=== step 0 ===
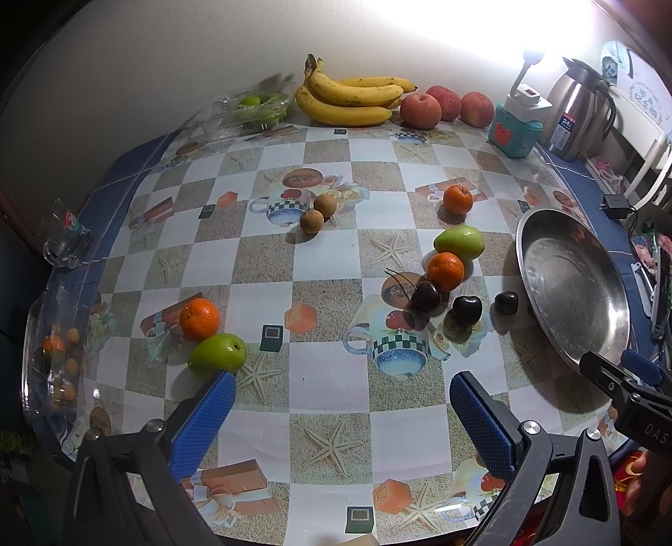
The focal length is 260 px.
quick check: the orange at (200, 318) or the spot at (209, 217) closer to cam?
the orange at (200, 318)
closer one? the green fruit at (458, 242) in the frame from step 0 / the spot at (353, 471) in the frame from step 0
the spot at (353, 471) in the frame from step 0
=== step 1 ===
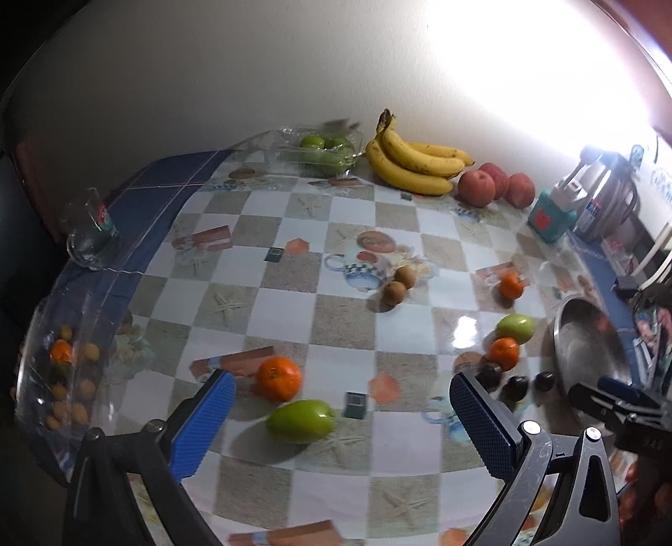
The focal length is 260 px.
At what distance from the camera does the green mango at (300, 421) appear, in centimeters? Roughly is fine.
18 cm
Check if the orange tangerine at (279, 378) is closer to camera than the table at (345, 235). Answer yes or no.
yes
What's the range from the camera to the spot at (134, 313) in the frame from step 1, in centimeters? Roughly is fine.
25 cm
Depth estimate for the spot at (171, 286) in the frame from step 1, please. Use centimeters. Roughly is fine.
28 cm
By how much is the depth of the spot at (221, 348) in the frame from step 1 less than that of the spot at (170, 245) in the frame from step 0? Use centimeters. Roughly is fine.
4 cm
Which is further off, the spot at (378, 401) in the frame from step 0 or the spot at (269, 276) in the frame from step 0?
the spot at (269, 276) in the frame from step 0
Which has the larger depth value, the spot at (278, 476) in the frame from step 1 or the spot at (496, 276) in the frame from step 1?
the spot at (496, 276) in the frame from step 1
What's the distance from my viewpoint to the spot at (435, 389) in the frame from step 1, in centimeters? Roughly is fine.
24 cm
